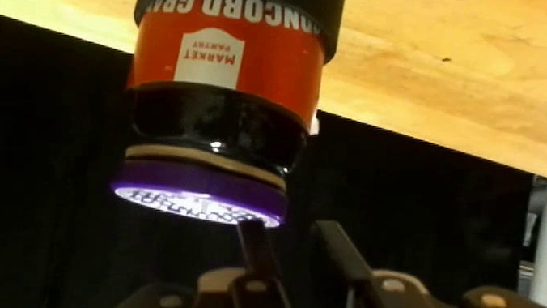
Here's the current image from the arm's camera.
distance from pixel (297,151) to pixel (371,117)? I need it in centimetres. A rough figure will do. -> It comes to 30 cm.
distance from pixel (6,210) to pixel (530,53)? I need it in centimetres. A rough figure will do. -> It comes to 50 cm.
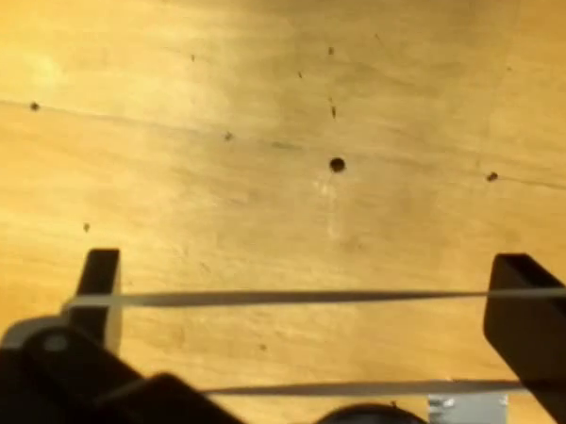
distance from pixel (155,164) to pixel (459,113)? I need it in centimetres. A rough figure will do. -> It comes to 19 cm.
distance from pixel (1,256) to pixel (356,29)? I need it in centimetres. A rough figure will do. -> It comes to 28 cm.
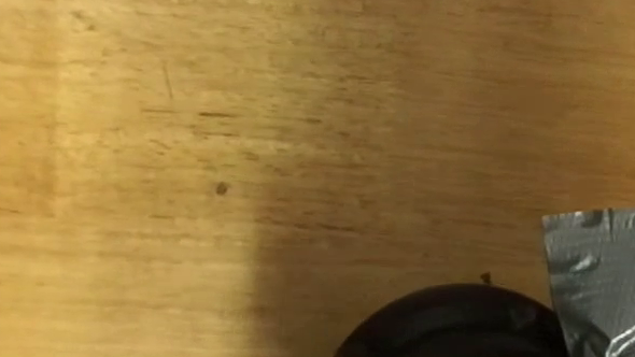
distance from pixel (33,258) to pixel (371,283)? I need it in centimetres. A rough figure will do. -> It comes to 11 cm.
distance from pixel (371,291) to pixel (534,255)? I need it in centimetres. A rough figure will do. -> It comes to 6 cm.
